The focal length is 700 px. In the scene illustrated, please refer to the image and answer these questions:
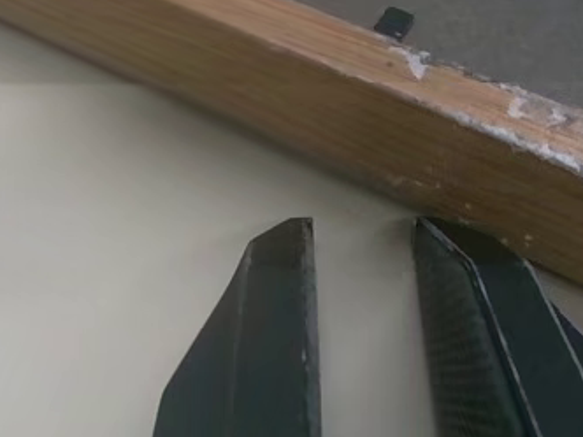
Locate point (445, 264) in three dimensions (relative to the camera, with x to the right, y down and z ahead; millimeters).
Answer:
(19, 6, 87)

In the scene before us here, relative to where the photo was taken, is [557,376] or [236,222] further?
[236,222]

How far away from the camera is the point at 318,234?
0.108 meters

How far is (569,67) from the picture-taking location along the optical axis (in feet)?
0.328

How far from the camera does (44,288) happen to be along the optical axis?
0.102m

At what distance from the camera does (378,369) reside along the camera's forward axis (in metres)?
0.096

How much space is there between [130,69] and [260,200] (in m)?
0.030

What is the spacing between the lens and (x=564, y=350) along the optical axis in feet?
0.227

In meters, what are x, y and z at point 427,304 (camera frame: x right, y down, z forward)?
(0.019, 0.012, 0.098)

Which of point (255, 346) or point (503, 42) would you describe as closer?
point (255, 346)

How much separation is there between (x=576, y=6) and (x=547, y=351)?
0.210 ft

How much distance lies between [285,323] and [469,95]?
0.039 meters

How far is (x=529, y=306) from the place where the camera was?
0.076 meters

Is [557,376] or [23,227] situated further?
[23,227]

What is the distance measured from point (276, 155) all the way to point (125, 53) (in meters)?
0.029

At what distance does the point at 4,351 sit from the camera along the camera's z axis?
3.80 inches

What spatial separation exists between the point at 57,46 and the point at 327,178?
0.187 ft

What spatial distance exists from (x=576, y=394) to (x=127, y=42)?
0.081m

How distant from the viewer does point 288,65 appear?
9.4 cm

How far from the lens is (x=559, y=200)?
0.286ft

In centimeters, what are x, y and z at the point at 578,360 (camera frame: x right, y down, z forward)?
(2.8, 1.4, 6.8)
